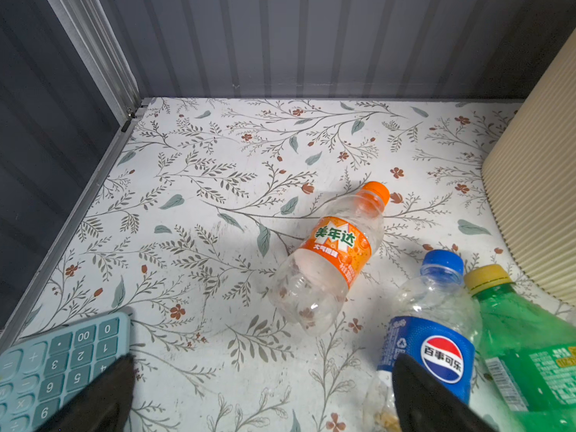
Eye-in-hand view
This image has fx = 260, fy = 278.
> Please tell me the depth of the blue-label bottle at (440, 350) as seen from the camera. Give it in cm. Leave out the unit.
18.4
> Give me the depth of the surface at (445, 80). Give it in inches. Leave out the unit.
17.6
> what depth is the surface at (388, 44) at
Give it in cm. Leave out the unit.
40.7
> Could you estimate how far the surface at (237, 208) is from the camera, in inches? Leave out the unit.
12.5
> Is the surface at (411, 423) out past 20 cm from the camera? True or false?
false
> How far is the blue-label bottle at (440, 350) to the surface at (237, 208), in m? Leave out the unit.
0.231
